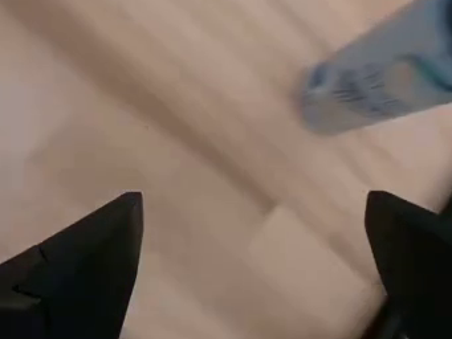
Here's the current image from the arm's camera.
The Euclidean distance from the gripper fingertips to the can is 13.3 cm.
